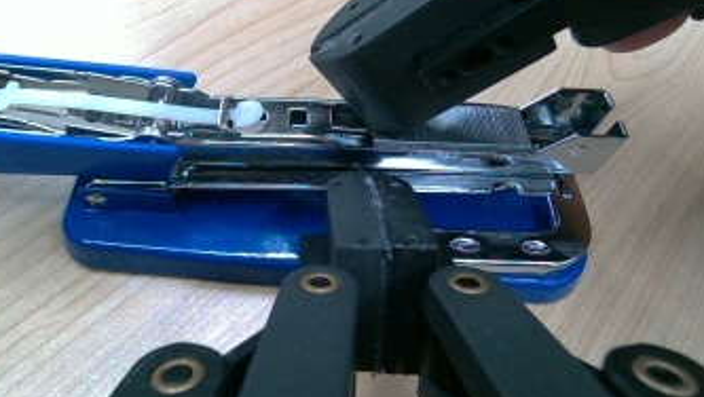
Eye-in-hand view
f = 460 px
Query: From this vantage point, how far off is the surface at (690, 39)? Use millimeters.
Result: 210 mm
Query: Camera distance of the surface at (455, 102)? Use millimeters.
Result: 88 mm
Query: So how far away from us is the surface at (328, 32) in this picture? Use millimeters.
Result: 92 mm
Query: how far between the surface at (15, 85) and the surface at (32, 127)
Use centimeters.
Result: 1.2 cm
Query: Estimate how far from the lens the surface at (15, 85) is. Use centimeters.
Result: 9.6 cm
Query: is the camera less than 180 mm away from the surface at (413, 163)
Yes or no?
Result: yes
